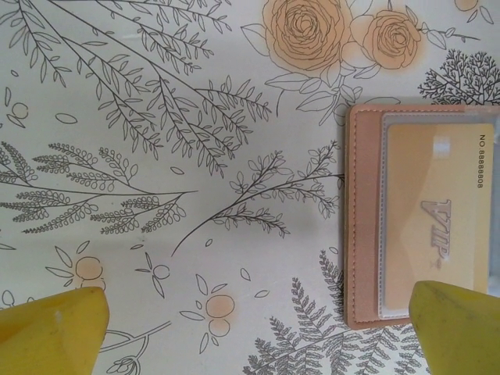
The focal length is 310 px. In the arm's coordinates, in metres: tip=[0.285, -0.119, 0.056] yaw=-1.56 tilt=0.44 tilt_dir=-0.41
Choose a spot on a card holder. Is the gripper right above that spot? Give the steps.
Card holder: pixel (363, 219)
Where the gripper would land: (239, 260)
Gap right in the image ≈ 0.058 m
Gap up in the image ≈ 0.016 m
Image right, in the arm's axes = (cos(yaw), sin(yaw)) = (cos(-1.56), sin(-1.56)) = (0.011, -1.000)
Image up, in the arm's axes = (-sin(yaw), cos(yaw)) = (1.000, 0.011)
Move = gap right × image right + gap up × image up = 0.058 × (0.011, -1.000) + 0.016 × (1.000, 0.011) = (0.017, -0.058) m
New position = tip + move = (0.285, -0.119) + (0.017, -0.058) = (0.302, -0.177) m
Distance to move = √(0.017² + (-0.058)²) = 0.060 m
Lined up (within 0.02 m)? 0.060 ≥ 0.02, so no
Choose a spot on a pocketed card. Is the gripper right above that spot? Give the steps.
Pocketed card: pixel (437, 226)
Where the gripper would land: (239, 260)
Gap right in the image ≈ 0.092 m
Gap up in the image ≈ 0.012 m
Image right, in the arm's axes = (cos(yaw), sin(yaw)) = (cos(-1.56), sin(-1.56)) = (0.011, -1.000)
Image up, in the arm's axes = (-sin(yaw), cos(yaw)) = (1.000, 0.011)
Move = gap right × image right + gap up × image up = 0.092 × (0.011, -1.000) + 0.012 × (1.000, 0.011) = (0.013, -0.092) m
New position = tip + move = (0.285, -0.119) + (0.013, -0.092) = (0.298, -0.211) m
Distance to move = √(0.013² + (-0.092)²) = 0.093 m
Lined up (within 0.02 m)? 0.093 ≥ 0.02, so no
